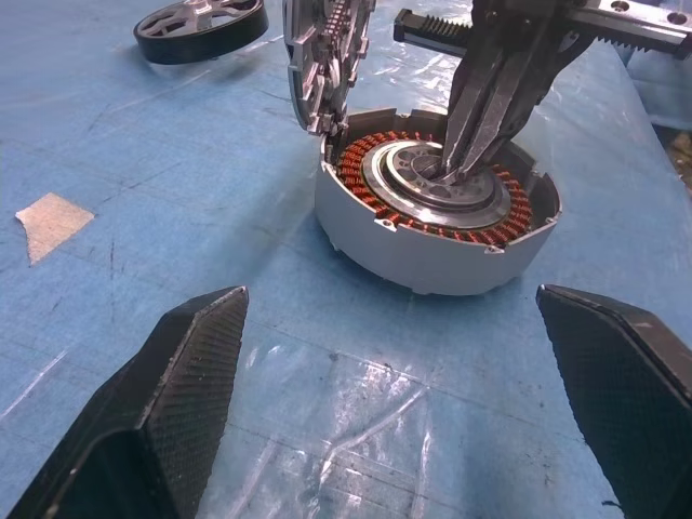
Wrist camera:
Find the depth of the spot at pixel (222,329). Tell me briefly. 8.7 cm, roughly.
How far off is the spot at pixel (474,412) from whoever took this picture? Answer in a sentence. It's about 12.7 cm away.
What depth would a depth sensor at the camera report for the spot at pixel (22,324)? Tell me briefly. Close to 12.6 cm.
